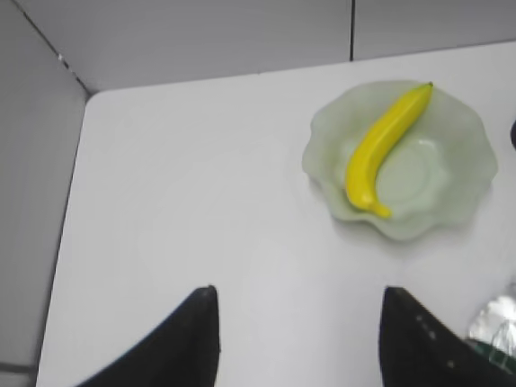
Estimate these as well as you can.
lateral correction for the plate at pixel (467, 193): right
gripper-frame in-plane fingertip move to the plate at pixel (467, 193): 0.196 m right, 0.099 m down
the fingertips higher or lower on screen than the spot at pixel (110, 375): higher
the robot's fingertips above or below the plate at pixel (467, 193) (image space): below
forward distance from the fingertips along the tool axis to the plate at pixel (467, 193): 0.365 m
